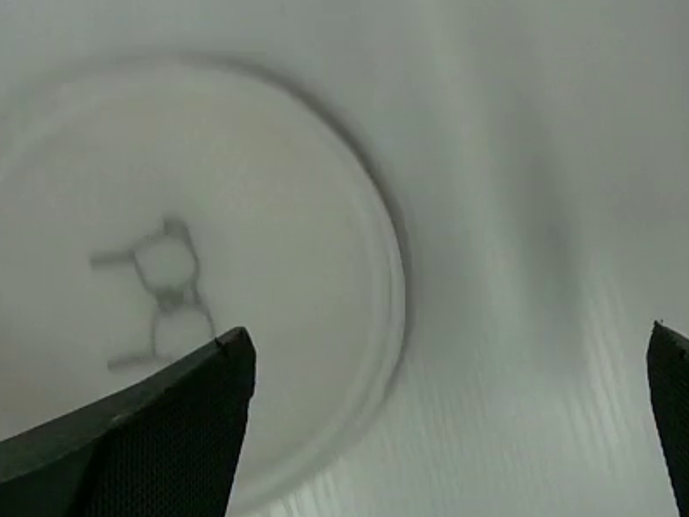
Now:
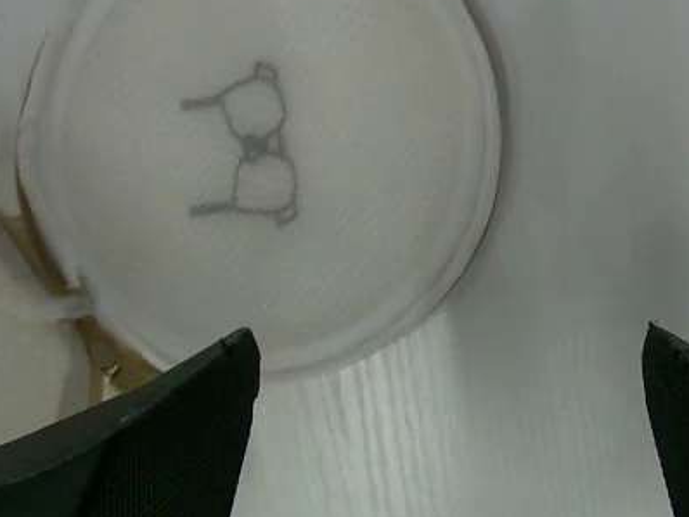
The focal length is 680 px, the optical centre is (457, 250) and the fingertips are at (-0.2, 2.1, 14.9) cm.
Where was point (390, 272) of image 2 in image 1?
[311, 409]
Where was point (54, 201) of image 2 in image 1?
out of view
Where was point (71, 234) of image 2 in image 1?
out of view
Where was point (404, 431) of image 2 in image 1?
out of view
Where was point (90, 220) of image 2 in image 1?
[4, 385]
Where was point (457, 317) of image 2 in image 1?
[375, 445]
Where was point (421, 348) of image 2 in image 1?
[345, 474]
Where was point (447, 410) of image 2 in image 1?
out of view
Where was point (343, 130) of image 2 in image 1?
[255, 280]
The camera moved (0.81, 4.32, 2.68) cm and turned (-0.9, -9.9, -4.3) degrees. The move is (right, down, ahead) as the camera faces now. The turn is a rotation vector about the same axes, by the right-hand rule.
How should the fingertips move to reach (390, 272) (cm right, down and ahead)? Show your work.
Match in image 1: (311, 409)
Lens distortion: small
Corrected for the turn = (311, 409) rotated by (0.9, 9.9, 4.3) degrees = (420, 388)
Disparity in y = 388 - 272 = 116 px
Pixels from centre = 388 - 250 = 138 px
Depth = (focal length · move down - pixels from centre · move ahead) / disparity = (680 · 4.32 - 138 · 2.68) / 116 = (2937.6 - 369.84) / 116 = 2567.76 / 116 = 22.1 cm
Right of the camera = (x - centre x) · depth / focal length = (390 - 457) · 22.1 / 680 = -2.2 cm
Down from the camera = (y - centre y) · depth / focal length = (272 - 250) · 22.1 / 680 = 0.7 cm
Offset = (right, down, depth) - fingertips = (-2.2, 0.7, 22.1) - (-0.2, 2.1, 14.9) = (-2.0, -1.4, 7.2) cm
If I closed now, would that point be between the fingertips? no
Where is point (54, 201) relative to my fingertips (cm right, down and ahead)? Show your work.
Match in image 1: out of view, so can't triangulate
Estimated depth ≈ 23.1 cm
Right of the camera ≈ -13.9 cm
Down from the camera ≈ -1.7 cm
Offset = (right, down, depth) - fingertips = (-13.9, -1.7, 23.1) - (-0.2, 2.1, 14.9) = (-13.7, -3.8, 8.2) cm
If I closed now, would that point be between the fingertips? no
